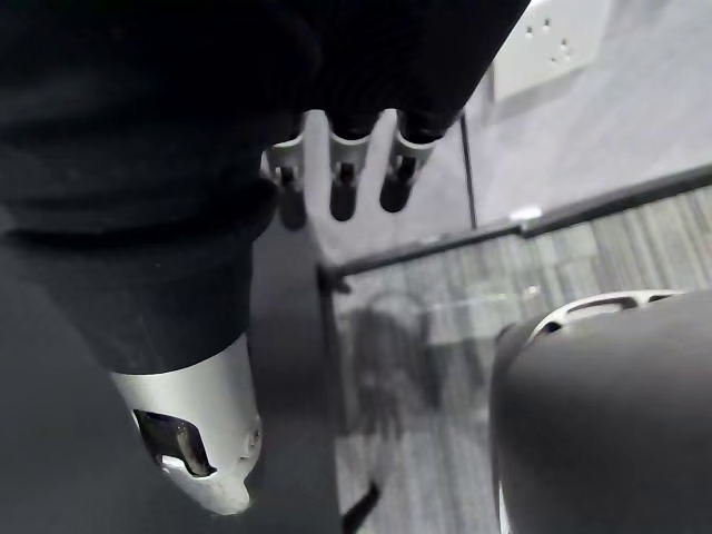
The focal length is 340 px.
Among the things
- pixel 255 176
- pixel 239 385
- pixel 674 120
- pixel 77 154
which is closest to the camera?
pixel 77 154

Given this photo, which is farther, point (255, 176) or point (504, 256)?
point (504, 256)

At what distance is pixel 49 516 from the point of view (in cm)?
14.8

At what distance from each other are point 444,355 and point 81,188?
597 millimetres

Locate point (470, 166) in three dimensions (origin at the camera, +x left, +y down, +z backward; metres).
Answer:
(-0.145, -0.134, -0.398)

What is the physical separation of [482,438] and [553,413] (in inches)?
18.46

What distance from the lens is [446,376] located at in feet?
1.88

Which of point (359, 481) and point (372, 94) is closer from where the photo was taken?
point (372, 94)

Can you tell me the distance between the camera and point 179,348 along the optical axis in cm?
6.6

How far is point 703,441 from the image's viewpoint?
0.08 metres

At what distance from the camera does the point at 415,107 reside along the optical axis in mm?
84

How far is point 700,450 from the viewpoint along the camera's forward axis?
83mm

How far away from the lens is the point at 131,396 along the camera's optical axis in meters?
0.07

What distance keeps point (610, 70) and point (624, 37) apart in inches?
1.29

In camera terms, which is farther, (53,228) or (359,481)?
(359,481)

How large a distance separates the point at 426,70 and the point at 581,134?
1.298ft

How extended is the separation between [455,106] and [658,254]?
1.967 ft

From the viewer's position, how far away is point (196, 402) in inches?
2.96

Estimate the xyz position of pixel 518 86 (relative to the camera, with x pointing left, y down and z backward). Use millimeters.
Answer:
(-150, -170, -294)

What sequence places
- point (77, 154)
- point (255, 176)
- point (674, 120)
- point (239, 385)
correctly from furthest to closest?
point (674, 120), point (239, 385), point (255, 176), point (77, 154)

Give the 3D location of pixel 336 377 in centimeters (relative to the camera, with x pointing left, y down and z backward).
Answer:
(2.3, 19.4, -65.2)

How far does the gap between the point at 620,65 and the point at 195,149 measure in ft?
1.26

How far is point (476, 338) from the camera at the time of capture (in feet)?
1.87
